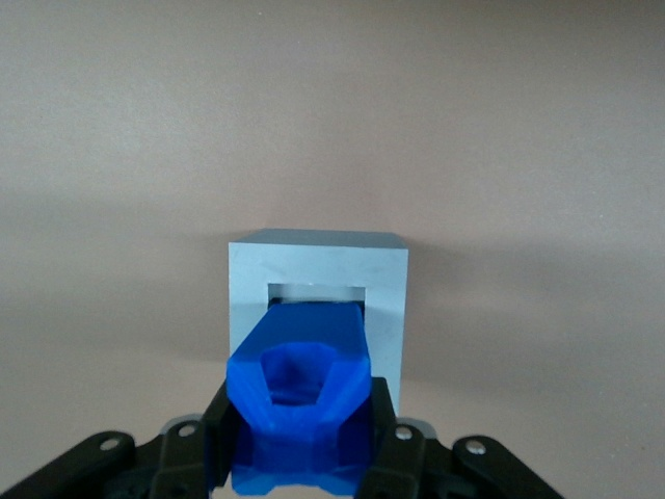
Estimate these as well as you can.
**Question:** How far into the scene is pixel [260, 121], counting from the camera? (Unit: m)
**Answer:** 0.268

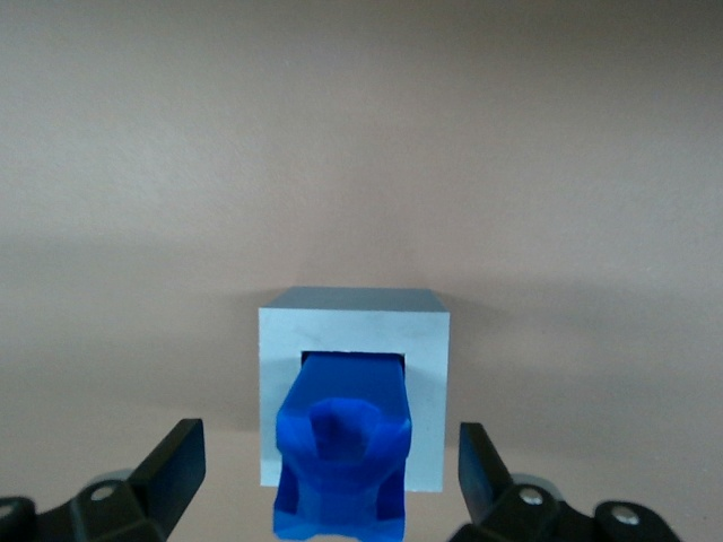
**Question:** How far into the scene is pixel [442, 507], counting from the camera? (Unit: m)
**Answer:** 0.294

